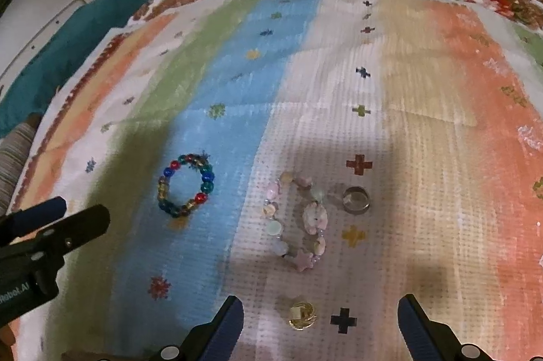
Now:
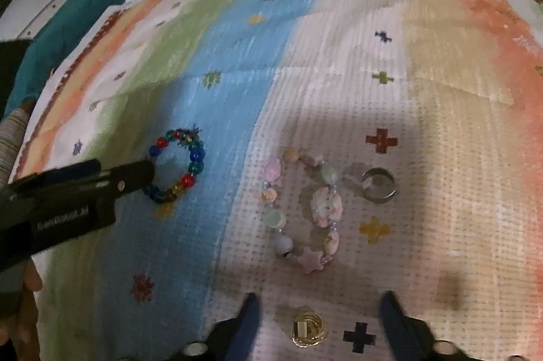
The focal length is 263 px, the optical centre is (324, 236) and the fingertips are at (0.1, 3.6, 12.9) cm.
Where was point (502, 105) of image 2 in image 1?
[465, 127]
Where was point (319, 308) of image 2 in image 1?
[311, 298]
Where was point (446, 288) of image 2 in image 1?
[413, 279]
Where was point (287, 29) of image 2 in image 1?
[282, 66]
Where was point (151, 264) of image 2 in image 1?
[167, 267]
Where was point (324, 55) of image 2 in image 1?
[313, 91]
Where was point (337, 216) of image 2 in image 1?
[323, 225]
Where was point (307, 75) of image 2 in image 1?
[299, 110]
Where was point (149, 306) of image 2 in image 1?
[165, 303]
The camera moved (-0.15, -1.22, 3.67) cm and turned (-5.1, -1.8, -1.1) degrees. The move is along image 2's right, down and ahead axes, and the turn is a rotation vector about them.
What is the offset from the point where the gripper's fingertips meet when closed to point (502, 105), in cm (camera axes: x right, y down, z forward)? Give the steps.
Match in image 1: (465, 127)
Lens distortion: too large to triangulate
Depth by eye ≈ 15.4 cm
Right of the camera ≈ 14.2 cm
Down from the camera ≈ -10.4 cm
Offset = (right, down, depth) - fingertips = (14.2, -10.4, 15.4) - (0.1, 3.6, 12.9) = (14.1, -14.0, 2.5) cm
Between the fingers? no
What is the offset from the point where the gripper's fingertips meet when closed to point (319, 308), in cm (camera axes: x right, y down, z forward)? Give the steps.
Match in image 1: (311, 298)
Lens distortion: small
Without the rotation = (311, 298) rotated by (5.1, 1.8, 1.1) degrees = (318, 274)
Shift in y = 274 - 308 = -34 px
Pixels from centre = 274 - 236 = 38 px
Depth = (focal length * move down - pixels from centre * move ahead) / shift = (263 * (-1.22) - 38 * 3.67) / (-34) = (-320.86 - 139.46) / (-34) = -460.32 / (-34) = 13.5 cm
Right of the camera = (x - centre x) * depth / focal length = (319 - 324) * 13.5 / 263 = -0.3 cm
Down from the camera = (y - centre y) * depth / focal length = (308 - 236) * 13.5 / 263 = 3.7 cm
Offset = (right, down, depth) - fingertips = (-0.3, 3.7, 13.5) - (0.1, 3.6, 12.9) = (-0.4, 0.1, 0.6) cm
Between the fingers? maybe
